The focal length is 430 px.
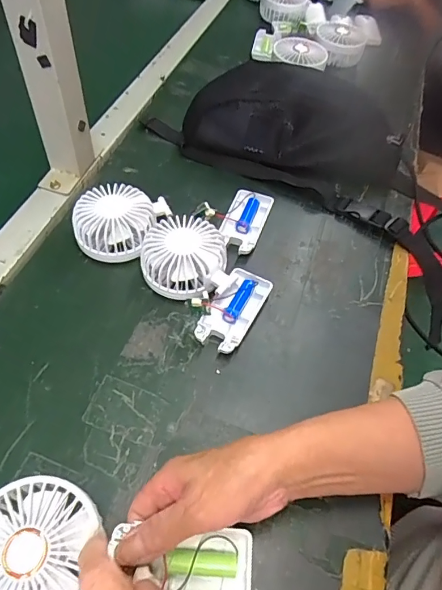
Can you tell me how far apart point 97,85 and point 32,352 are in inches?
33.97

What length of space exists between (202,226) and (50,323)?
0.179 metres

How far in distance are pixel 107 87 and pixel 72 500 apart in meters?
1.009

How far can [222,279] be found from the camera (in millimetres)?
422

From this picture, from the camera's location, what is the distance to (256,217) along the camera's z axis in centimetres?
50.5

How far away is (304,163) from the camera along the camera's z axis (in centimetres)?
54.7

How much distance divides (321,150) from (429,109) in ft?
1.756

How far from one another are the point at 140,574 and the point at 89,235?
0.305m

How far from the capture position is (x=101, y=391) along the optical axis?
14.88 inches

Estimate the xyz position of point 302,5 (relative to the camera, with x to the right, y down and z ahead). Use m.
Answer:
(0.147, -0.524, 0.775)

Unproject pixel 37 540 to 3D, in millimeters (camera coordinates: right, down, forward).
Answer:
(-116, 154, 270)

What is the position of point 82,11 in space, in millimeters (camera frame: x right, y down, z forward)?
(-303, -619, 935)

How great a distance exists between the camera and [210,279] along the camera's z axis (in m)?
0.422

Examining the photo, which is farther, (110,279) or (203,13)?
(203,13)

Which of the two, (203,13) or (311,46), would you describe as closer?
(311,46)

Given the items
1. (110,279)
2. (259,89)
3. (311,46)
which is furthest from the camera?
(311,46)

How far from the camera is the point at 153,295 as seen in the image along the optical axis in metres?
0.439

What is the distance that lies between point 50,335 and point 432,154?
95.1 cm

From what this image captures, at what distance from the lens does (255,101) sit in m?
0.513

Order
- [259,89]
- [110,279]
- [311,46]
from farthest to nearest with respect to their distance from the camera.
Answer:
[311,46]
[259,89]
[110,279]

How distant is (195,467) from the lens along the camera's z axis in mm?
282

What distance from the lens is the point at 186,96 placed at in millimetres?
638
